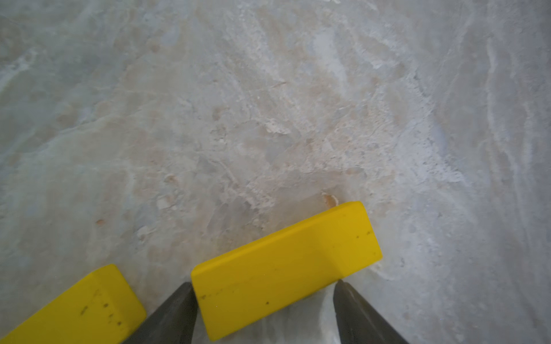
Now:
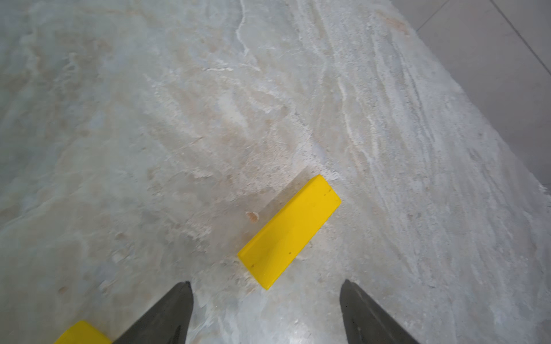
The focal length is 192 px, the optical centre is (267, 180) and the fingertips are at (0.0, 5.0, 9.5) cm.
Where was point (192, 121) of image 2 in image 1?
[277, 59]
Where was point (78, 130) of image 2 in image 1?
[149, 43]
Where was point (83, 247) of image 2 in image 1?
[130, 181]
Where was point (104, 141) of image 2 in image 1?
[173, 62]
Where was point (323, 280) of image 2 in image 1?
[409, 317]
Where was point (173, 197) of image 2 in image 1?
[237, 149]
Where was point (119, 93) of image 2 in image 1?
[200, 9]
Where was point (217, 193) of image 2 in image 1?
[291, 158]
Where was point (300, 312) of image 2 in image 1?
out of view
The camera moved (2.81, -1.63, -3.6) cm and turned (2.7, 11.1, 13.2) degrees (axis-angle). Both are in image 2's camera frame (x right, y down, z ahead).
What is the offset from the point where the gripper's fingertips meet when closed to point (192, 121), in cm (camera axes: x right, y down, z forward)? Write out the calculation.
Same point in image 1: (277, 59)
Lens distortion: small
Without the rotation = (277, 59) rotated by (-2.7, -11.1, -13.2) degrees = (213, 74)
Shift in y = 74 - 121 = -47 px
Pixels from centre = 74 - 180 = -106 px
Depth = (focal length * move down - pixels from centre * move ahead) / shift = (192 * (-1.63) - (-106) * (-3.6)) / (-47) = (-312.96 - 381.6) / (-47) = -694.56 / (-47) = 14.8 cm
Right of the camera ~ -5.8 cm
Down from the camera ~ -4.3 cm
From the fingertips = (right, down, depth) - fingertips = (-5.8, -4.3, 14.8) - (0.0, 5.0, 9.5) = (-5.8, -9.3, 5.3) cm
Is that point where the fingertips would close? no
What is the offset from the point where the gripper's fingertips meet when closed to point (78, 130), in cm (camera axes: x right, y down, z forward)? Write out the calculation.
Same point in image 1: (149, 43)
Lens distortion: small
Without the rotation = (149, 43) rotated by (-2.7, -11.1, -13.2) degrees = (62, 73)
Shift in y = 73 - 130 = -57 px
Pixels from centre = 73 - 180 = -107 px
Depth = (focal length * move down - pixels from centre * move ahead) / shift = (192 * (-1.63) - (-107) * (-3.6)) / (-57) = (-312.96 - 385.2) / (-57) = -698.16 / (-57) = 12.2 cm
Right of the camera ~ -12.0 cm
Down from the camera ~ -3.0 cm
From the fingertips = (right, down, depth) - fingertips = (-12.0, -3.0, 12.2) - (0.0, 5.0, 9.5) = (-12.0, -8.0, 2.7) cm
Is that point where the fingertips would close? no
